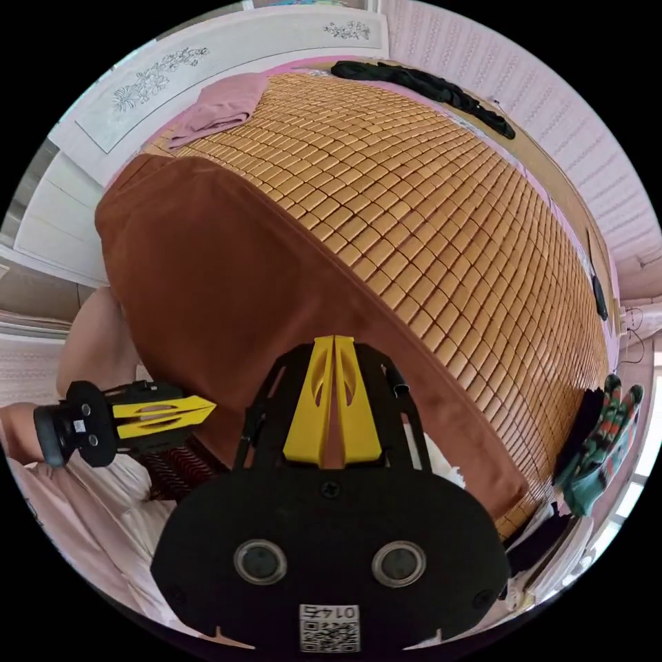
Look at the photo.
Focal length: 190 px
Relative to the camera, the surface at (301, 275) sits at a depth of 24.4 cm.
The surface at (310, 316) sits 24.0 cm from the camera.
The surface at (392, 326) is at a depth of 24.4 cm.
